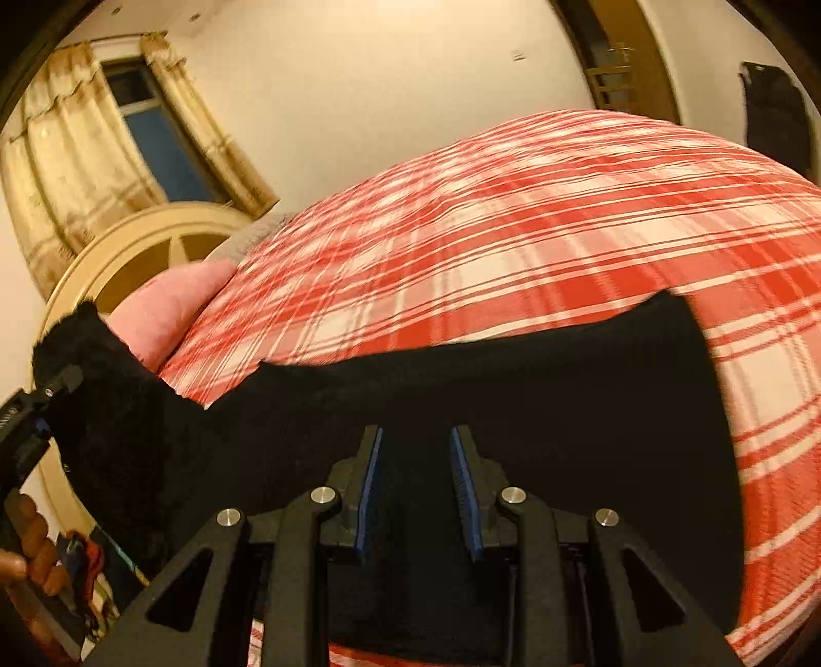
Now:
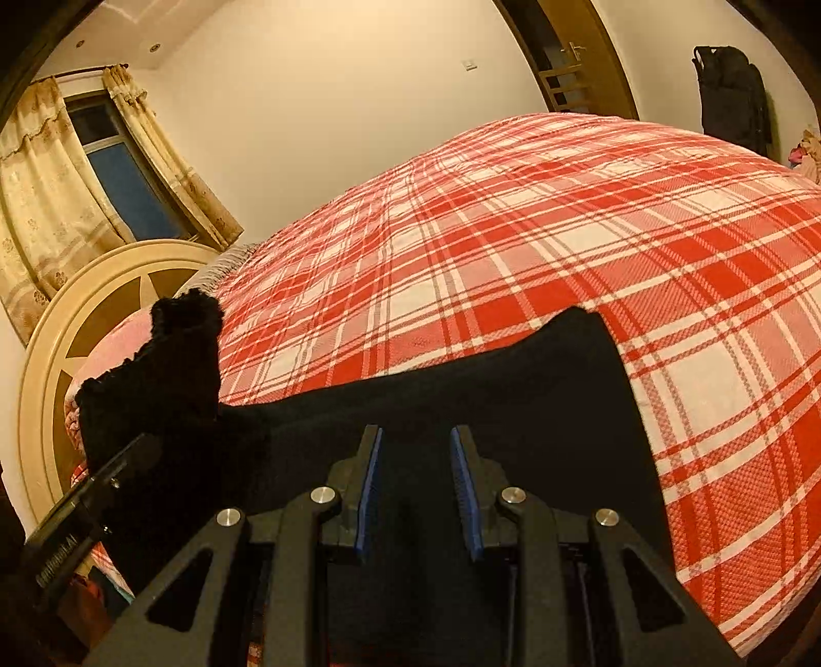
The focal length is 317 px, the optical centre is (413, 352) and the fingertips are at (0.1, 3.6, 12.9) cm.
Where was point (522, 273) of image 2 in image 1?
[598, 256]
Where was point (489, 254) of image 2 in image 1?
[561, 235]
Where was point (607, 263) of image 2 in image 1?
[679, 257]
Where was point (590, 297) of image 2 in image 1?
[668, 286]
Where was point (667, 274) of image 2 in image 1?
[733, 275]
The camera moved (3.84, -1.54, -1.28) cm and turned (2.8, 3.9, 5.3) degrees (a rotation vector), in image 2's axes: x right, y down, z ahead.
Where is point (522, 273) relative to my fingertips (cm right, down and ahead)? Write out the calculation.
In image 1: (598, 256)
Lens distortion: too large to triangulate
Estimated depth ≈ 23.7 cm
Right of the camera ≈ 8.7 cm
Down from the camera ≈ -6.3 cm
Offset = (right, down, depth) − fingertips = (8.7, -6.3, 23.7) − (0.1, 3.6, 12.9) = (8.6, -9.9, 10.8) cm
Between the fingers? no
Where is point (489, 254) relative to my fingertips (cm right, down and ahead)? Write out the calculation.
In image 1: (561, 235)
Lens distortion: too large to triangulate
Estimated depth ≈ 28.2 cm
Right of the camera ≈ 7.2 cm
Down from the camera ≈ -9.3 cm
Offset = (right, down, depth) − fingertips = (7.2, -9.3, 28.2) − (0.1, 3.6, 12.9) = (7.1, -12.9, 15.3) cm
Between the fingers? no
